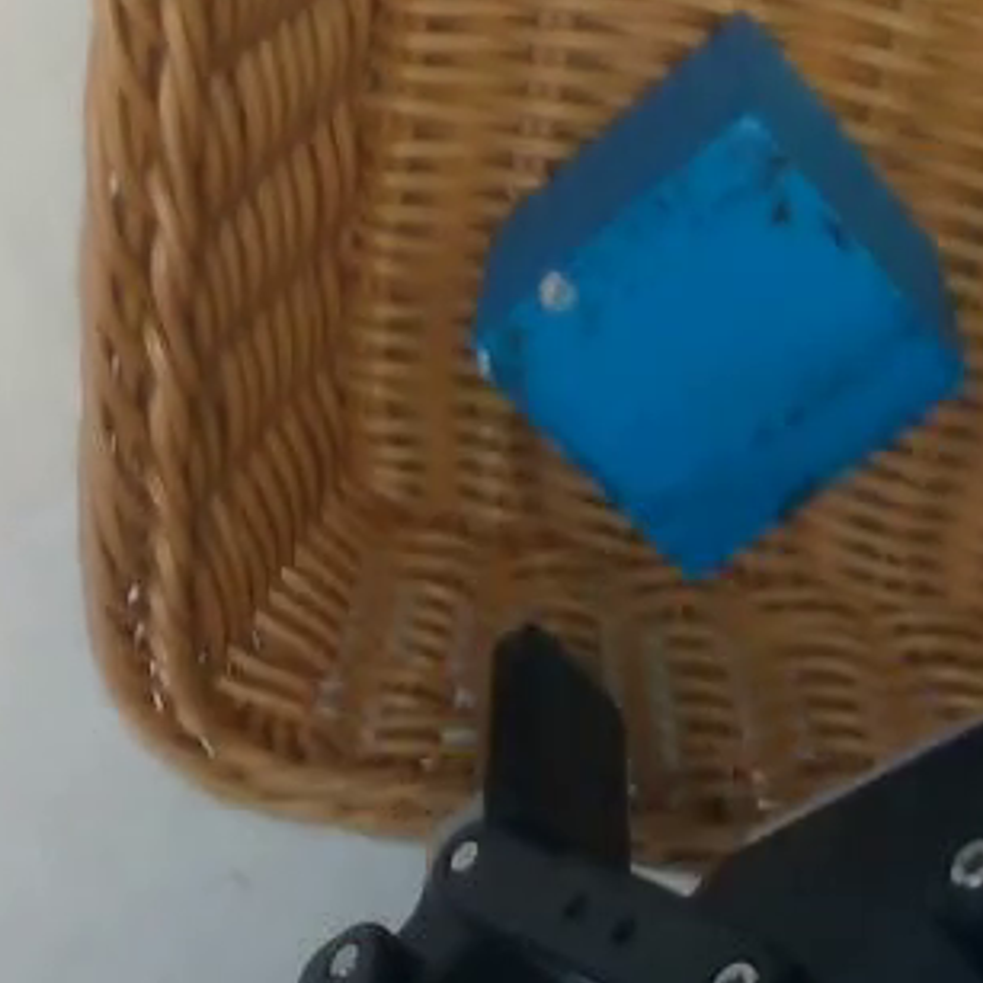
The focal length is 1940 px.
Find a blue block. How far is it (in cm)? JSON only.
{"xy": [718, 315], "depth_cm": 26.1}
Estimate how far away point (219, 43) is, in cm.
25.3
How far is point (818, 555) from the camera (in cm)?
34.6
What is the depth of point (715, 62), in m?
0.28
